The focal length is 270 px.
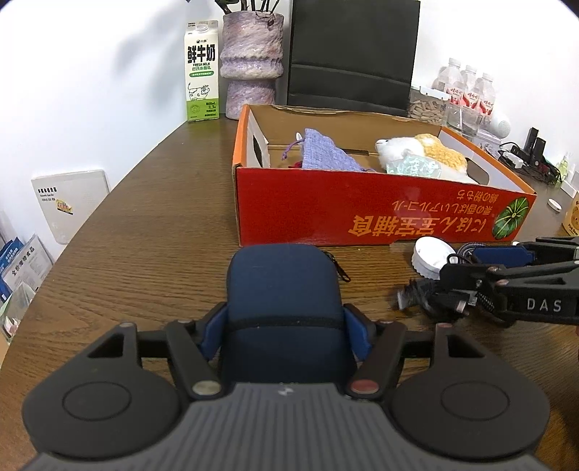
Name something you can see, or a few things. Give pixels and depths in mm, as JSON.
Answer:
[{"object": "milk carton", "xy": [202, 72], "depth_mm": 467}, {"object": "navy zip pouch", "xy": [284, 290], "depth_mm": 142}, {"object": "black paper bag", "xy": [353, 54], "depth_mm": 432}, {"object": "red cardboard box", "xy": [362, 213], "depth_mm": 200}, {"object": "purple vase", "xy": [251, 61], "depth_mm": 435}]

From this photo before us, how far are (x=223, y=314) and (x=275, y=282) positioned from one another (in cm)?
3.4

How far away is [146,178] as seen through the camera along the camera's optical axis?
1.025ft

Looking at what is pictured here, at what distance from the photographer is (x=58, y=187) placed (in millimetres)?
713

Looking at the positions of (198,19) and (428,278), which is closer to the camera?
(428,278)

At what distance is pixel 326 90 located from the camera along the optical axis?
0.483m

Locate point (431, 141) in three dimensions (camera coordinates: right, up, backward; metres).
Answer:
(0.208, 0.145, -0.330)

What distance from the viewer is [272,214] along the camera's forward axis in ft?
0.638

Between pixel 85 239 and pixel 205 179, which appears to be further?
pixel 205 179

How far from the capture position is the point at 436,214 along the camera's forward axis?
0.207 m

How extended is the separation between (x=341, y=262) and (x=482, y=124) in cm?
67.6

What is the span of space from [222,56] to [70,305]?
512 millimetres

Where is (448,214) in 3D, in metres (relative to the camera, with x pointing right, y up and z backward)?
(0.143, 0.025, -0.209)

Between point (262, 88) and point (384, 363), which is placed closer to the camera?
point (384, 363)

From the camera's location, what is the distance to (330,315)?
0.129 m

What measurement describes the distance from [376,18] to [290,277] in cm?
54.2

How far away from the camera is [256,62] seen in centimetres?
43.7

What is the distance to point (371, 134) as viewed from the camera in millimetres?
382
